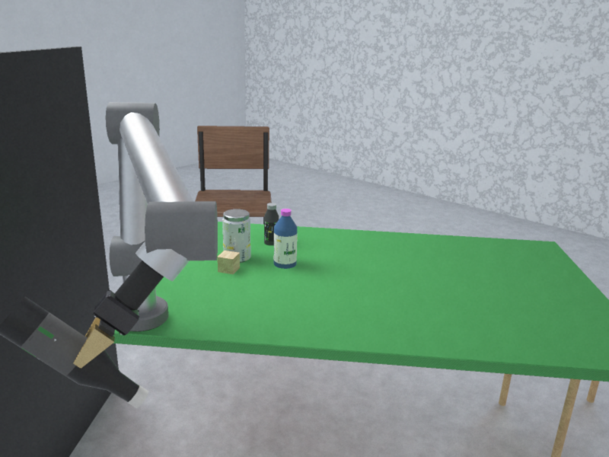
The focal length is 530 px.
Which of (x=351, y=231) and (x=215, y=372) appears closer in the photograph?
(x=351, y=231)

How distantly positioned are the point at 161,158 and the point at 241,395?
4.733 ft

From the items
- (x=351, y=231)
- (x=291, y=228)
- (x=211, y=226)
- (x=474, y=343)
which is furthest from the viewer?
(x=351, y=231)

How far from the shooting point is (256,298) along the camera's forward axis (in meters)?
1.40

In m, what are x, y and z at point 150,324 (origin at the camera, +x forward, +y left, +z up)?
(1.231, 0.358, -0.224)

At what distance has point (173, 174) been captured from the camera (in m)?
0.92

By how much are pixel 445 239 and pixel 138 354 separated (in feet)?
4.82

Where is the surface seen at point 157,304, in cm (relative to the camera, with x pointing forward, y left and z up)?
(128.2, 35.6, -18.3)

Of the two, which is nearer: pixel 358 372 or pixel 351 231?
pixel 351 231

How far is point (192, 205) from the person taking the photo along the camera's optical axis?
0.80 metres

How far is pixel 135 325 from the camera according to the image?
1220mm

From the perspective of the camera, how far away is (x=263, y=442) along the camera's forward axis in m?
1.92

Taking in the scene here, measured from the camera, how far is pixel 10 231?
143.8 centimetres

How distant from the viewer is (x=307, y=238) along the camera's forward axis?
180.0 cm

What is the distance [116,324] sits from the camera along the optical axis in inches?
30.75

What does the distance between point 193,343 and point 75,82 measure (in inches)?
40.51

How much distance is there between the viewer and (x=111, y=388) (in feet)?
2.61

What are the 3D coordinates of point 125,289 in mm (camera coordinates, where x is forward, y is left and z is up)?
(789, 267, -91)

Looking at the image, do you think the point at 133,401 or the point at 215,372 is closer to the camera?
the point at 133,401

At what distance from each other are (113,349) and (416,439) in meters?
1.24

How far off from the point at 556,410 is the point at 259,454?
3.956 ft

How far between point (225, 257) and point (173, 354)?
1089 mm

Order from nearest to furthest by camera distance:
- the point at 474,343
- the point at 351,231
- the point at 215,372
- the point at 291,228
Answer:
the point at 474,343 → the point at 291,228 → the point at 351,231 → the point at 215,372
